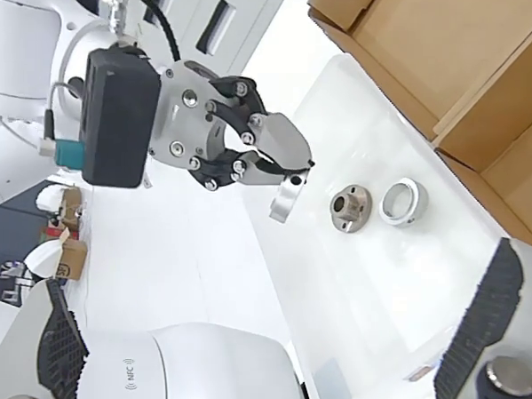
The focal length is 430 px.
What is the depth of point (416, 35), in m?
0.468
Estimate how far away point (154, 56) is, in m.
0.953
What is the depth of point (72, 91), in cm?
29.5
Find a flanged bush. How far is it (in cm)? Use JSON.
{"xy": [351, 209], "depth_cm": 46.9}
